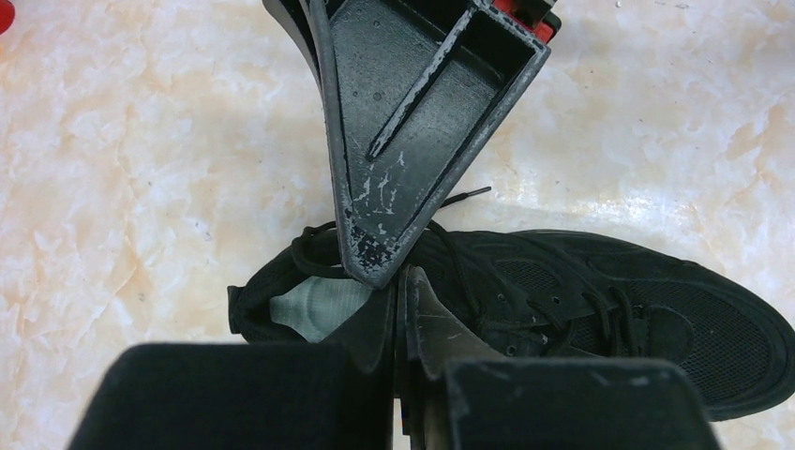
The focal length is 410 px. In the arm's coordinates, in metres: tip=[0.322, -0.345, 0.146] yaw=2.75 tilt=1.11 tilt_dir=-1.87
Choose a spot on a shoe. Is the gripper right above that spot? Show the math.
Shoe: pixel (564, 294)
Going straight down, the gripper lands at: (436, 298)
Error right in the picture ≈ 0.066 m
Error up in the picture ≈ -0.003 m
Picture right, in the arm's axes = (cos(yaw), sin(yaw)) = (cos(2.75), sin(2.75)) = (-0.924, 0.382)
Picture up, in the arm's axes = (-sin(yaw), cos(yaw)) = (-0.382, -0.924)
Move = error right × picture right + error up × picture up = 0.066 × (-0.924, 0.382) + (-0.003) × (-0.382, -0.924) = (-0.060, 0.028) m
New position = tip + move = (0.322, -0.345) + (-0.060, 0.028) = (0.262, -0.317) m
Distance to move = √((-0.060)² + 0.028²) = 0.066 m
Lined up (within 0.02 m)? 0.066 ≥ 0.02, so no
